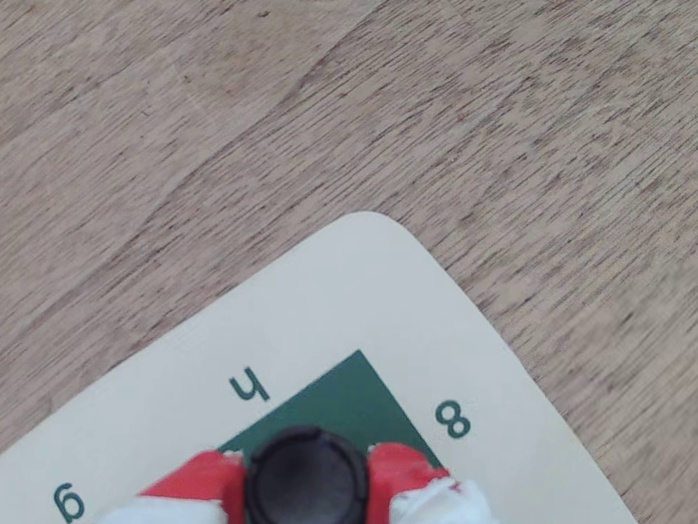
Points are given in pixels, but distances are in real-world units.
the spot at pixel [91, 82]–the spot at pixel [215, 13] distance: 1.2 inches
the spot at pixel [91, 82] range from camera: 6.7 inches
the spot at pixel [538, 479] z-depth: 5.3 inches
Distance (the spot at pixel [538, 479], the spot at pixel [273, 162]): 2.9 inches
